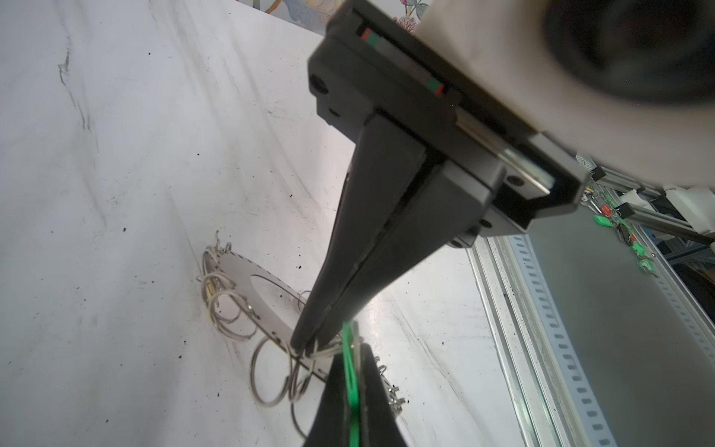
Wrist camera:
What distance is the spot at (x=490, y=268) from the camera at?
About 0.343 meters.
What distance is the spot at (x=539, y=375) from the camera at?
About 0.283 meters.
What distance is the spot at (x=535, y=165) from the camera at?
About 0.087 meters.
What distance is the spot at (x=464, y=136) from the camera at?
About 0.078 meters.
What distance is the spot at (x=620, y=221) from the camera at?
About 0.557 meters.
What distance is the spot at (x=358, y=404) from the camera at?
About 0.069 meters.
